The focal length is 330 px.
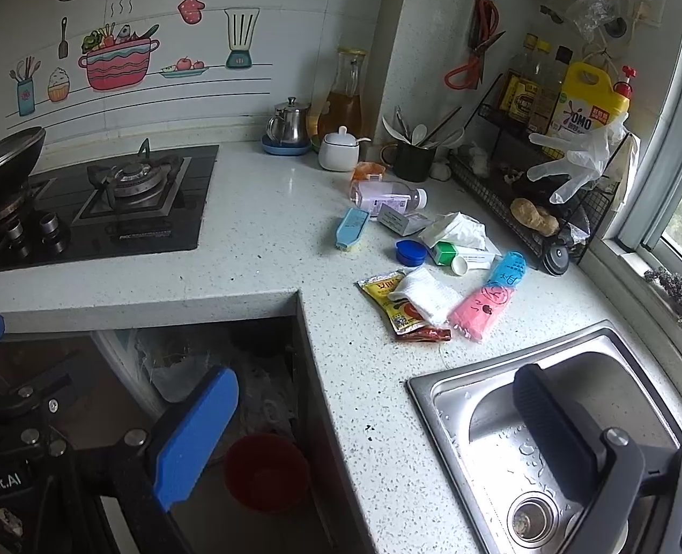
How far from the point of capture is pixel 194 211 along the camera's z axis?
0.517m

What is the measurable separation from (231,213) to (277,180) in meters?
0.152

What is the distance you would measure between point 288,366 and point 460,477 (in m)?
0.593

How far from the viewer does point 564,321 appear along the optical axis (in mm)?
432

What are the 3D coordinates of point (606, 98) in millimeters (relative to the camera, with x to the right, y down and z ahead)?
(463, -323, 374)

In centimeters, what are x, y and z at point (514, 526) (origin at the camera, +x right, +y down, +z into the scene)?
(15.8, 24.5, 21.4)

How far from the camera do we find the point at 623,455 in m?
0.049

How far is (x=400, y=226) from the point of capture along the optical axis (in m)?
0.531

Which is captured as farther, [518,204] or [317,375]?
[518,204]

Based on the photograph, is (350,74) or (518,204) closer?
(518,204)

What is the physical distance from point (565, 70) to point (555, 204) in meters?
0.299

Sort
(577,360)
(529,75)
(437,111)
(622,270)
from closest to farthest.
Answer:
1. (577,360)
2. (622,270)
3. (529,75)
4. (437,111)

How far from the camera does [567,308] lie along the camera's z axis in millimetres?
458

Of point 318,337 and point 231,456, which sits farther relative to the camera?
point 231,456

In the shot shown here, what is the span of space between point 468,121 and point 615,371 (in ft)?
2.159

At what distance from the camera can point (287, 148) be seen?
732 millimetres

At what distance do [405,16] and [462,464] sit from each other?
2.649 ft

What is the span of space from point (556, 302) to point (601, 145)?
11.26 inches

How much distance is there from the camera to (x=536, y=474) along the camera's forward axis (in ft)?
0.840

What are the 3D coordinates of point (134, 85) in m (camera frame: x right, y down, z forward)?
(-0.553, -0.484, 0.619)

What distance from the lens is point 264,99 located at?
756mm

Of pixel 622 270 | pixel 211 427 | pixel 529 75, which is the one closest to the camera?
pixel 211 427

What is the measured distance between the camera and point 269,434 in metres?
0.802
